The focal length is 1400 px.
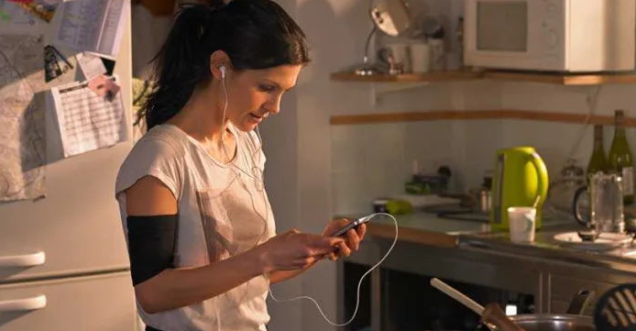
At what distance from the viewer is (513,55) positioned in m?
4.39

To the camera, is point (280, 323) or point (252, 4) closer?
point (252, 4)

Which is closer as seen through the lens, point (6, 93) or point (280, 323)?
point (6, 93)

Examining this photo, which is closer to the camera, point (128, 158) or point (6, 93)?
point (128, 158)

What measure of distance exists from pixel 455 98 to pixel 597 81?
0.72 m

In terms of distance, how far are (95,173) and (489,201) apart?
4.54 feet

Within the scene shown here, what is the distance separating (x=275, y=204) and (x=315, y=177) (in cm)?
18

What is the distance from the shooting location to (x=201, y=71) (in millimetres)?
2493

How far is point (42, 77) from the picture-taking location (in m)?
3.81

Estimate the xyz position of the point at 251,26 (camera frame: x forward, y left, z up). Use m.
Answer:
(2.47, 0.12, 0.25)

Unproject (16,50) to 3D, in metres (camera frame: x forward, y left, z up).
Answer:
(3.78, 0.82, 0.31)

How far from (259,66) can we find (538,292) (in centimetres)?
171

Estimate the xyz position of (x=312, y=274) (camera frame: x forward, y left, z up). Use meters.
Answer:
(4.59, 0.02, -0.36)

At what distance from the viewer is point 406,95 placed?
188 inches

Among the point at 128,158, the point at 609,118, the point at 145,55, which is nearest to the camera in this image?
the point at 128,158

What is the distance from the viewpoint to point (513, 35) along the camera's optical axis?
4.40 metres

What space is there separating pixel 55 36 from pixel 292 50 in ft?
4.97

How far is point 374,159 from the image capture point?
473 cm

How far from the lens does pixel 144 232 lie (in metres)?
2.36

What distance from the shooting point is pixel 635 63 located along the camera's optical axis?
438 cm

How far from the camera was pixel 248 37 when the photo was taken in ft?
8.09

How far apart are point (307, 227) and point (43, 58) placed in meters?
1.16

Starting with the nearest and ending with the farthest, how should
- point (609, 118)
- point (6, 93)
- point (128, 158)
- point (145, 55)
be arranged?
1. point (128, 158)
2. point (6, 93)
3. point (609, 118)
4. point (145, 55)
